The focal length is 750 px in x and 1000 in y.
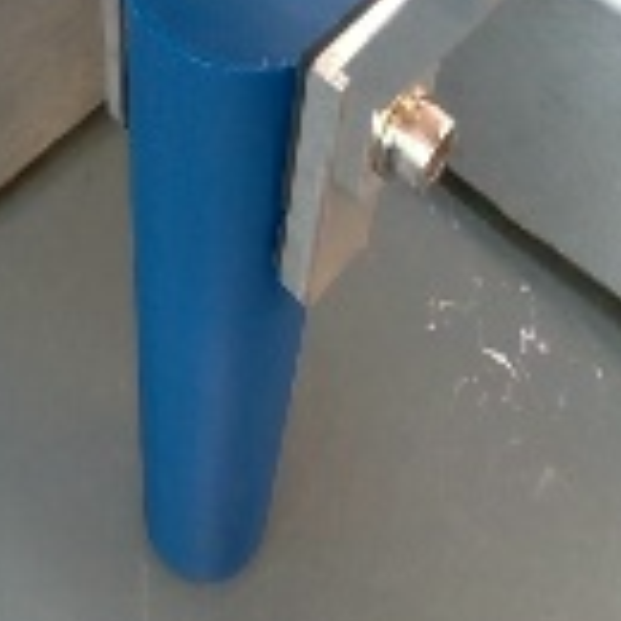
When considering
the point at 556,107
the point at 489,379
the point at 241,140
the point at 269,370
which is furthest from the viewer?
the point at 556,107

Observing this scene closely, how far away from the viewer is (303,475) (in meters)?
0.25

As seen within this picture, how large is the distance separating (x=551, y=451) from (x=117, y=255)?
165mm

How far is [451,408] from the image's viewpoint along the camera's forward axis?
272 millimetres

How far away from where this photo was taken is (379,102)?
0.391ft

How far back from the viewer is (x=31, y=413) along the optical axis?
9.79 inches

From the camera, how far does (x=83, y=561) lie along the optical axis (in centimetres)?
22.6

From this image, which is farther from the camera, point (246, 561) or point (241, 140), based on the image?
point (246, 561)

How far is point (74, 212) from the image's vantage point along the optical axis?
295 millimetres

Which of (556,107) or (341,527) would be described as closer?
(341,527)

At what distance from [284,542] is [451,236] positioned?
123mm

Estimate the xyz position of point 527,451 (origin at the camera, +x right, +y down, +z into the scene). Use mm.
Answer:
(72, 36, 267)

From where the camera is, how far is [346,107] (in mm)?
115

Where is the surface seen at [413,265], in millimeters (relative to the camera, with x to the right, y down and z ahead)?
(39, -13, 302)

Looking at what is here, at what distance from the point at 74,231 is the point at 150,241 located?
0.15 meters

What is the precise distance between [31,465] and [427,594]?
0.13 m

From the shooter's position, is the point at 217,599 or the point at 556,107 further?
the point at 556,107

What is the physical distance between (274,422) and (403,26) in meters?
0.10

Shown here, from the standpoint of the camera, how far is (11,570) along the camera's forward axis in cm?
22.1

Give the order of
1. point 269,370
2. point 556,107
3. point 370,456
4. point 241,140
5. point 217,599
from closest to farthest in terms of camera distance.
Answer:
point 241,140
point 269,370
point 217,599
point 370,456
point 556,107

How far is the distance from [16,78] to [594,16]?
223 millimetres

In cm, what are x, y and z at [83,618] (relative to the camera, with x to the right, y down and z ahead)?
(-6.8, 7.0, 21.8)

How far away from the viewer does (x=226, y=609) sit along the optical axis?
0.23 metres
